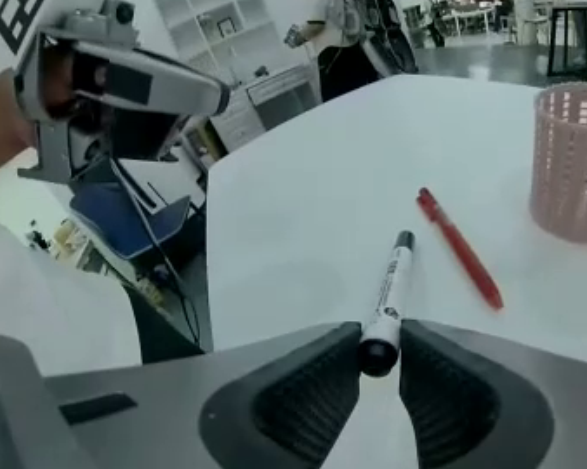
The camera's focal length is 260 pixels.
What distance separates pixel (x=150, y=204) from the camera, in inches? 67.9 inches
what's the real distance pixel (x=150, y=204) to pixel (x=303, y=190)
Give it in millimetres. 1651 millimetres
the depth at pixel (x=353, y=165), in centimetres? 36.3 centimetres
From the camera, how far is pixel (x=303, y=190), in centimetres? 37.7 centimetres
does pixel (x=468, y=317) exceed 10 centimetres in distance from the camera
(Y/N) Y
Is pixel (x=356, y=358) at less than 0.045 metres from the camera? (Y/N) N
